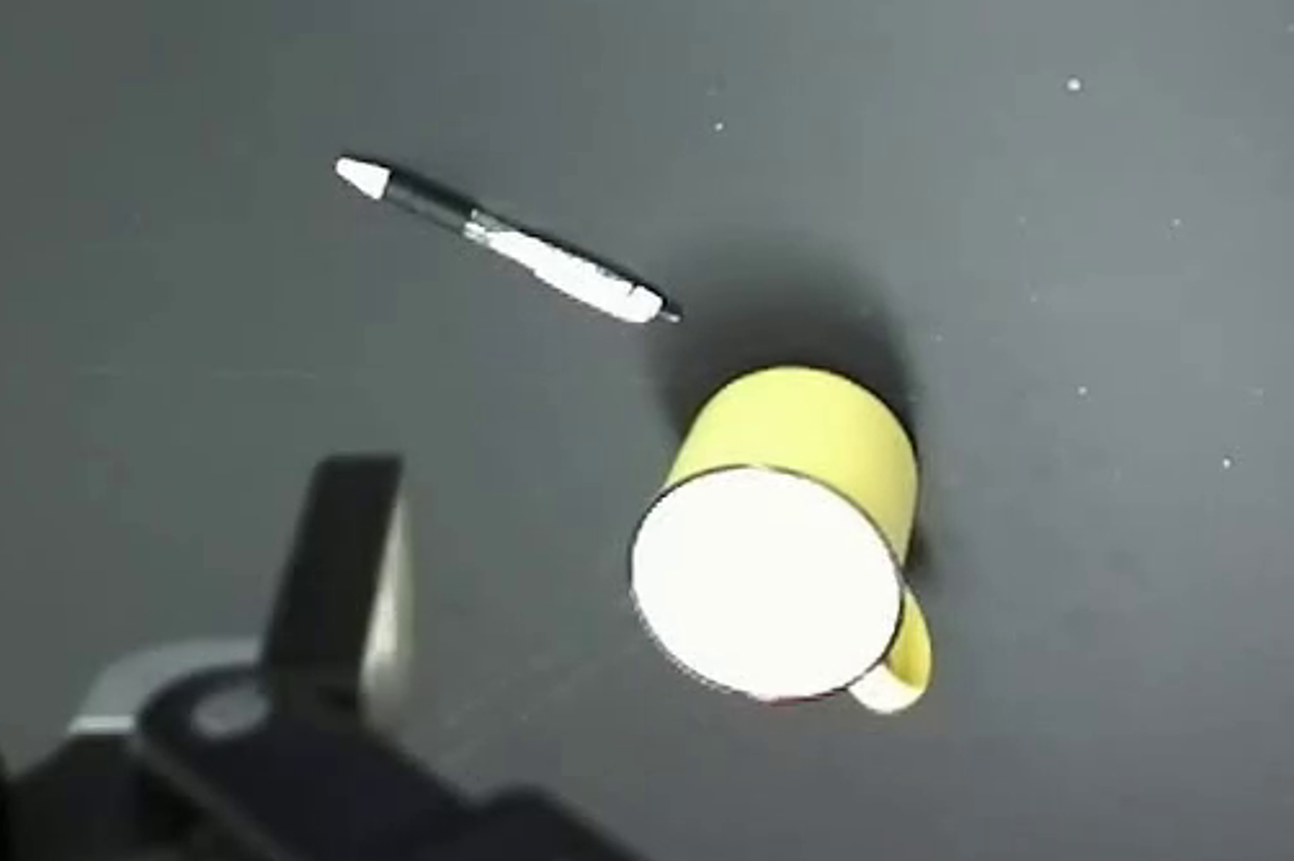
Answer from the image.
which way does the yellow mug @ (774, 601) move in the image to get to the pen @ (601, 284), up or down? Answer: up
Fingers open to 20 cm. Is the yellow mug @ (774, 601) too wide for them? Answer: No.
